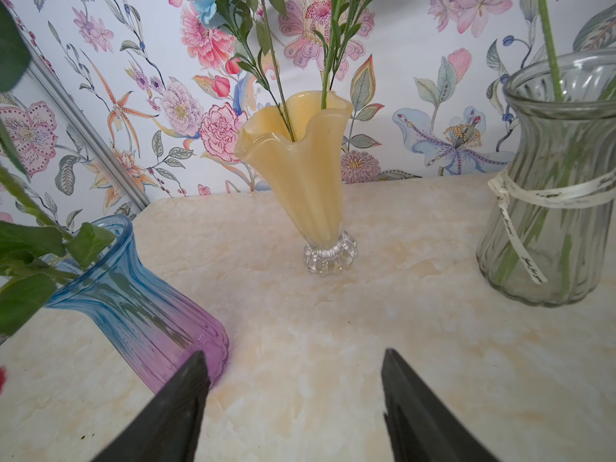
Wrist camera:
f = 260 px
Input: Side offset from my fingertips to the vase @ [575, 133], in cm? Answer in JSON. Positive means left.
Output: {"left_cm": -20.5}
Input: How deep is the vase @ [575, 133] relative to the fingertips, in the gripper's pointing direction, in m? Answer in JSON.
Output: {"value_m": 0.134}
